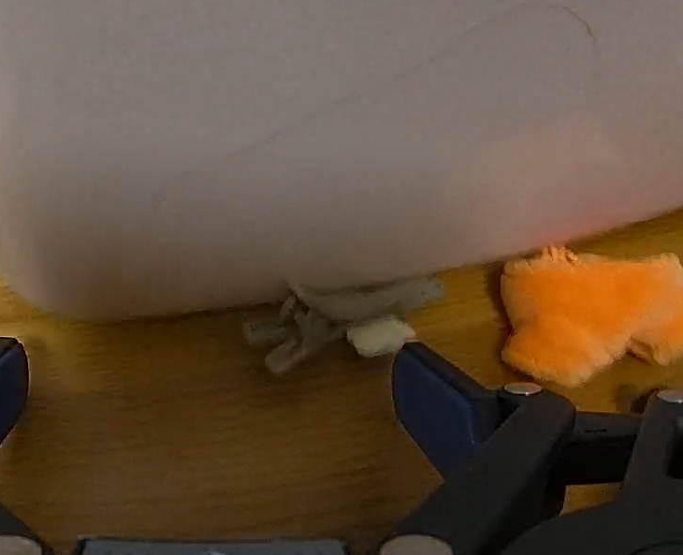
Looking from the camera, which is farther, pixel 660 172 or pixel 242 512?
pixel 660 172

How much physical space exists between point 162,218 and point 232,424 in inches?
2.38

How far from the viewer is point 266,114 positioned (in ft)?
0.34

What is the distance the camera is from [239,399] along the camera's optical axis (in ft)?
0.54

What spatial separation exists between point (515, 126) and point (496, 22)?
0.03 m

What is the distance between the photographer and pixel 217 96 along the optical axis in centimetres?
9.6

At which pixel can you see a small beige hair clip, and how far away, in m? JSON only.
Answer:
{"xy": [339, 322], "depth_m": 0.170}

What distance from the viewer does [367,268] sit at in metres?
0.16

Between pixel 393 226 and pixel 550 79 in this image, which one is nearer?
pixel 550 79

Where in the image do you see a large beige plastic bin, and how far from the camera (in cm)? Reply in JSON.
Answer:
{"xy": [306, 79], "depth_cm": 9.8}

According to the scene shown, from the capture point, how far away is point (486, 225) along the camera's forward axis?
0.533ft

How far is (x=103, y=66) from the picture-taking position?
0.278 ft

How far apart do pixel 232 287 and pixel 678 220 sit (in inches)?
6.45

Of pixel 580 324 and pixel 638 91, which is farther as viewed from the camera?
pixel 580 324

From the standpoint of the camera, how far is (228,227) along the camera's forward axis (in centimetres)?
12.7

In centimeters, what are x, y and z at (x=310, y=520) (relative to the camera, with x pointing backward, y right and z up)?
(-15.0, -0.5, -5.5)

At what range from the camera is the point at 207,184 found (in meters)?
0.11

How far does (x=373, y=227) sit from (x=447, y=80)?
0.140ft

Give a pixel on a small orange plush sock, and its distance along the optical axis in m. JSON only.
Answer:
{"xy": [596, 317], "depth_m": 0.170}

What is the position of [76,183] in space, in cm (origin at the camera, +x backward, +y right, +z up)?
(-10.5, -4.2, 1.5)
